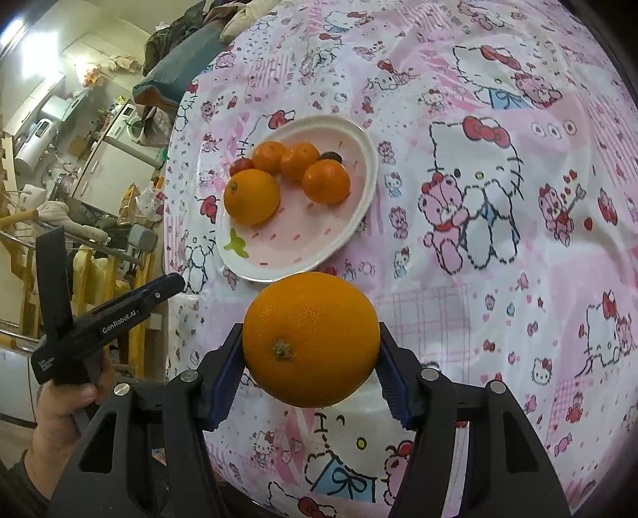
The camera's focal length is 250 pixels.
The plate at (359,215) is at a depth of 7.3 inches.
The point at (420,197) is at a depth of 7.0 inches.
The point at (186,114) is at a depth of 15.1 inches.
The point at (130,146) is at a depth of 71.4 inches.
The point at (213,271) is at a depth of 11.1 inches.
The point at (362,246) is at a depth of 7.8 inches.
A straight line from the plate at (359,215) to the point at (213,271) would be 7.4 inches long.
The distance between the lens and the point at (288,442) is 6.7 inches.
